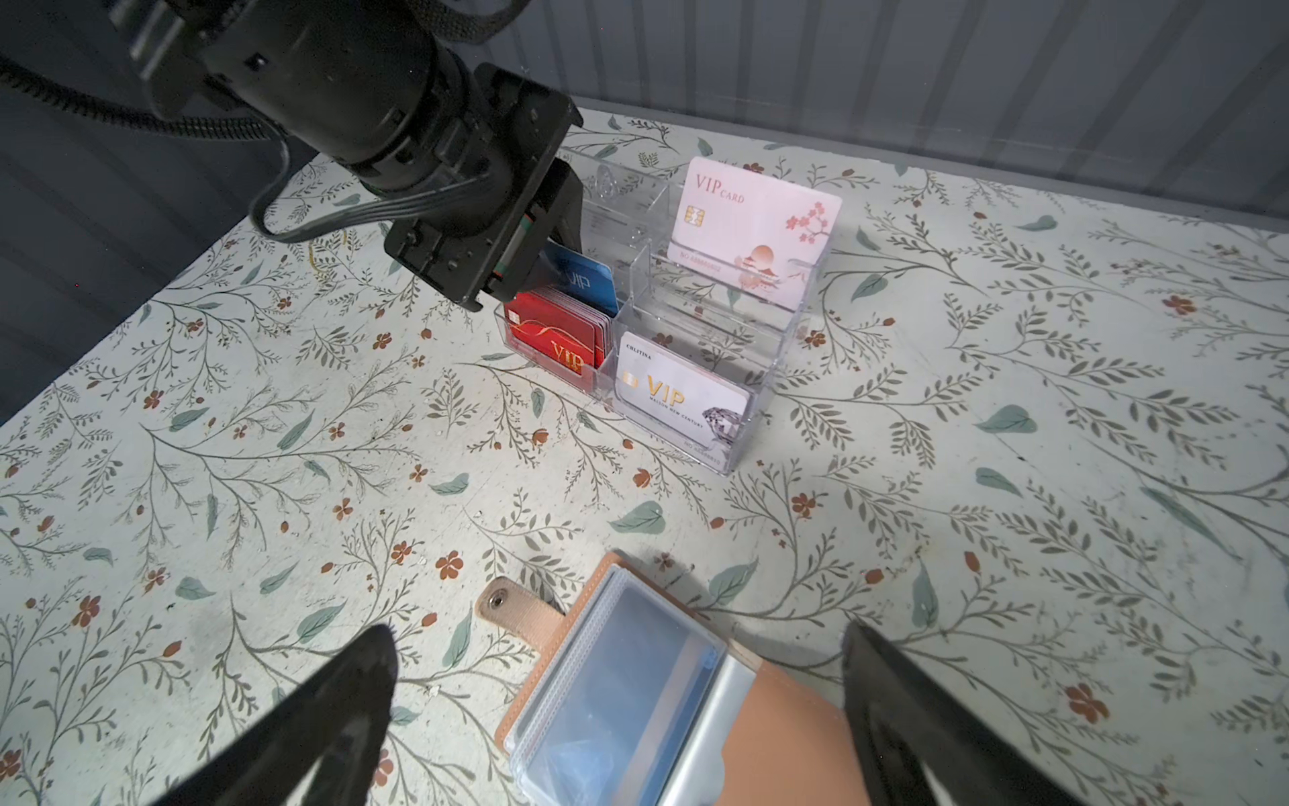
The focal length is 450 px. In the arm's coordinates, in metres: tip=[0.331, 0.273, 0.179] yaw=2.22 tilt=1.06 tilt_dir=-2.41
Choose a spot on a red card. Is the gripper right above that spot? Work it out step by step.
Red card: pixel (548, 328)
Where the gripper would land: (660, 685)
Gap right in the picture ≈ -0.066 m
Gap up in the picture ≈ 0.197 m
Picture right, in the arm's axes = (cos(yaw), sin(yaw)) = (cos(2.22), sin(2.22)) = (-0.605, 0.797)
Picture up, in the arm's axes = (-sin(yaw), cos(yaw)) = (-0.797, -0.605)
Move = gap right × picture right + gap up × picture up = -0.066 × (-0.605, 0.797) + 0.197 × (-0.797, -0.605) = (-0.117, -0.172) m
Target = tip + move = (0.331, 0.273) + (-0.117, -0.172) = (0.214, 0.101) m
Distance to move = √((-0.117)² + (-0.172)²) = 0.208 m
Lined up (within 0.02 m)? 0.208 ≥ 0.02, so no
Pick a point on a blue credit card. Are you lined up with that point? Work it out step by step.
Blue credit card: pixel (584, 281)
Where the gripper would land: (660, 685)
Gap right in the picture ≈ -0.035 m
Gap up in the picture ≈ 0.206 m
Picture right, in the arm's axes = (cos(yaw), sin(yaw)) = (cos(2.22), sin(2.22)) = (-0.605, 0.797)
Picture up, in the arm's axes = (-sin(yaw), cos(yaw)) = (-0.797, -0.605)
Move = gap right × picture right + gap up × picture up = -0.035 × (-0.605, 0.797) + 0.206 × (-0.797, -0.605) = (-0.143, -0.153) m
Target = tip + move = (0.331, 0.273) + (-0.143, -0.153) = (0.188, 0.120) m
Distance to move = √((-0.143)² + (-0.153)²) = 0.209 m
Lined up (within 0.02 m)? 0.209 ≥ 0.02, so no
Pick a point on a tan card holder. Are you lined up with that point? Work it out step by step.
Tan card holder: pixel (789, 759)
Where the gripper would land: (660, 685)
Gap right in the picture ≈ 0.052 m
Gap up in the picture ≈ -0.026 m
Picture right, in the arm's axes = (cos(yaw), sin(yaw)) = (cos(2.22), sin(2.22)) = (-0.605, 0.797)
Picture up, in the arm's axes = (-sin(yaw), cos(yaw)) = (-0.797, -0.605)
Move = gap right × picture right + gap up × picture up = 0.052 × (-0.605, 0.797) + (-0.026) × (-0.797, -0.605) = (-0.011, 0.057) m
Target = tip + move = (0.331, 0.273) + (-0.011, 0.057) = (0.320, 0.330) m
Distance to move = √((-0.011)² + 0.057²) = 0.058 m
Lined up (within 0.02 m)? 0.058 ≥ 0.02, so no
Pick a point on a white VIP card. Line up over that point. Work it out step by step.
White VIP card: pixel (669, 387)
Where the gripper would land: (660, 685)
Gap right in the picture ≈ 0.013 m
Gap up in the picture ≈ 0.145 m
Picture right, in the arm's axes = (cos(yaw), sin(yaw)) = (cos(2.22), sin(2.22)) = (-0.605, 0.797)
Picture up, in the arm's axes = (-sin(yaw), cos(yaw)) = (-0.797, -0.605)
Move = gap right × picture right + gap up × picture up = 0.013 × (-0.605, 0.797) + 0.145 × (-0.797, -0.605) = (-0.123, -0.077) m
Target = tip + move = (0.331, 0.273) + (-0.123, -0.077) = (0.208, 0.196) m
Distance to move = √((-0.123)² + (-0.077)²) = 0.145 m
Lined up before the move (within 0.02 m)? 0.145 ≥ 0.02, so no
